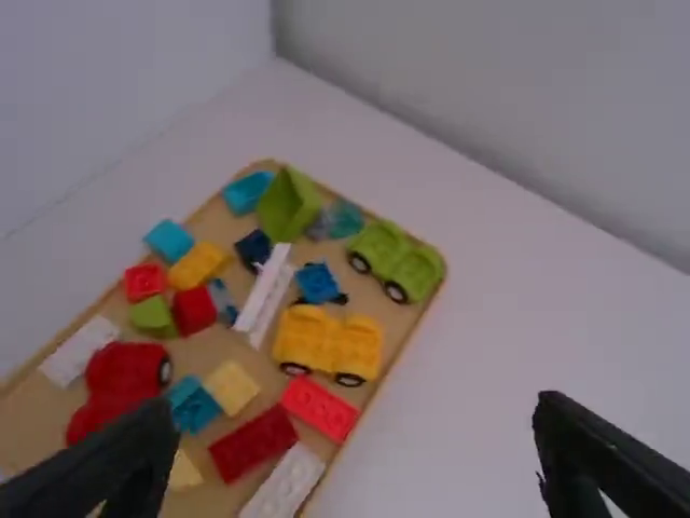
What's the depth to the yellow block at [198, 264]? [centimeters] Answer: 41.2 centimeters
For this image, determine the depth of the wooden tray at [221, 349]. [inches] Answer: 15.4 inches
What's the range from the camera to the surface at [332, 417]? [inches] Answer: 14.2 inches
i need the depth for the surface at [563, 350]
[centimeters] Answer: 42.6 centimeters
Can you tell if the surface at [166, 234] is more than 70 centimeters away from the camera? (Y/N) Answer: N
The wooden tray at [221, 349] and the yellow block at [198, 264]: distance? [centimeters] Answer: 8.6 centimeters
